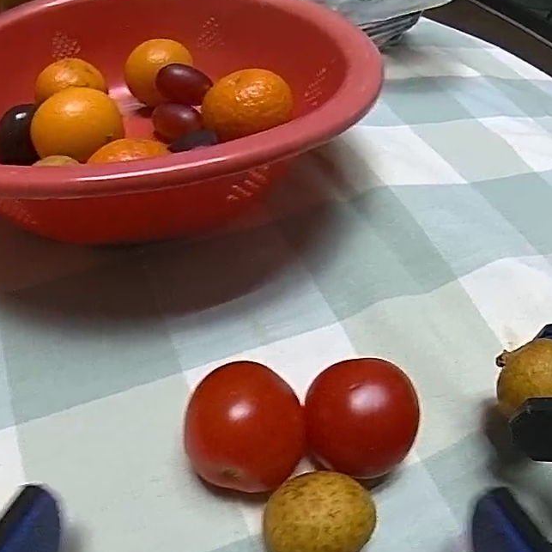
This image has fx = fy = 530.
The width across the red tomato at [245, 420] works out to twenty-nine millimetres.
The scene depth at the speckled yellow-brown fruit at [321, 517] is one hundred twelve millimetres.
In camera coordinates, the red tomato at [245, 420] has a depth of one hundred twenty-one millimetres.
